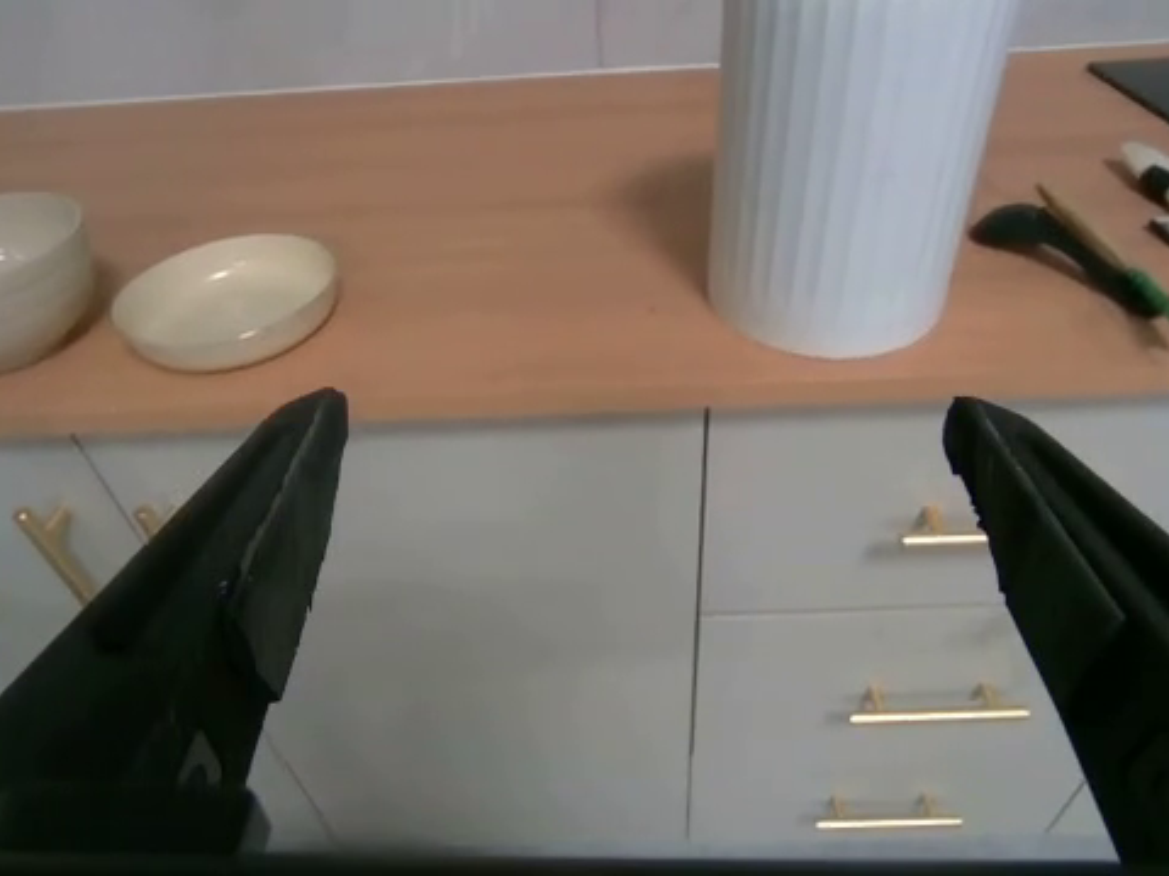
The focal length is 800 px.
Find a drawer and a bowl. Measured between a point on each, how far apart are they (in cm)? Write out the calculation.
Drawer: at (821, 478), depth ≈ 44.5 cm
Bowl: at (237, 295), depth ≈ 46.2 cm
Difference in the image plane ≈ 35.1 cm
Depth difference = 46.2 - 44.5 = 1.7 cm
Distance = sqrt(difference in the image plane^2 + depth difference^2) = sqrt(35.1^2 + 1.7^2) = 35.1 cm
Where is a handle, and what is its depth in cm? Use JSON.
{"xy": [989, 709], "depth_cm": 59.7}
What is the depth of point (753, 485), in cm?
44.8
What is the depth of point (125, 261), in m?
0.500
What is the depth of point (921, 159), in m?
0.333
